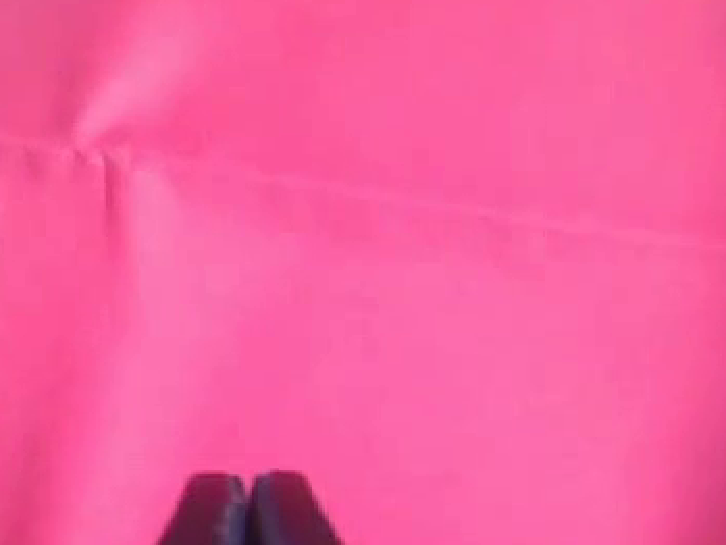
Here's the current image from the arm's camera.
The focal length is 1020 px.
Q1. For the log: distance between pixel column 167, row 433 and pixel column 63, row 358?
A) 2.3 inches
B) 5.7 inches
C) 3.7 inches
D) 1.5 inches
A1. D

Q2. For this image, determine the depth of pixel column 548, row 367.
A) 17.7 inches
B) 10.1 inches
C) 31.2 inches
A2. B

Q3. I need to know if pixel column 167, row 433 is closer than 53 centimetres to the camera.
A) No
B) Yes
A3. B

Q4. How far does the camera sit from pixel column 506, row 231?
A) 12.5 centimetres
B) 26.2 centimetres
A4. B

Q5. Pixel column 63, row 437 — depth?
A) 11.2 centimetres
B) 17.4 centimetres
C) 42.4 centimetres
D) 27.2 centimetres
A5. D

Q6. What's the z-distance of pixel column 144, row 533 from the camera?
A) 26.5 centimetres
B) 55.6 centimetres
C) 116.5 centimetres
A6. A

